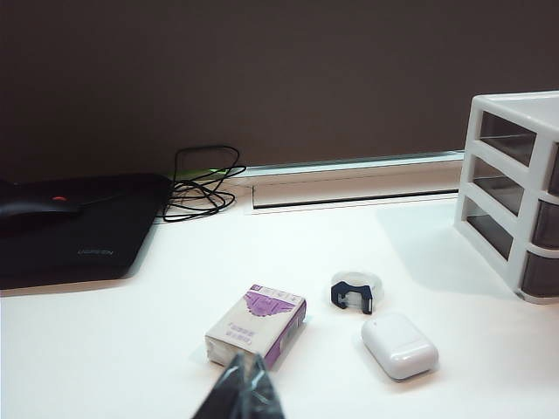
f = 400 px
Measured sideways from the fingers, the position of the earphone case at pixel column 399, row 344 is 92 mm to the right.
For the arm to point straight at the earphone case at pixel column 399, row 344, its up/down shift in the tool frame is 152 mm down.
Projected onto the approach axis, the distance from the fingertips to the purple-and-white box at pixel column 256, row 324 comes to 165 mm.
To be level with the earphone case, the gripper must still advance 148 mm.
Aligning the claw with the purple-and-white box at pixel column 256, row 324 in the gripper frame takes 16 mm to the left and 151 mm down.
